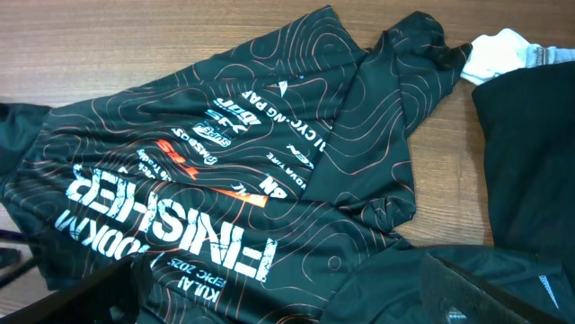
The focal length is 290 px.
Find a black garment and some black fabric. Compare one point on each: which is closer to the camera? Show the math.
Black garment: pixel (228, 170), depth ~ 36.3 cm
Black fabric: pixel (524, 100), depth ~ 33.0 cm
Comparison: 33.0 < 36.3
Answer: black fabric
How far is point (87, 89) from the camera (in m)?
0.428
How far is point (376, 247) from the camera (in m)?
0.312
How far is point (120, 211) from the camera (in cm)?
35.8
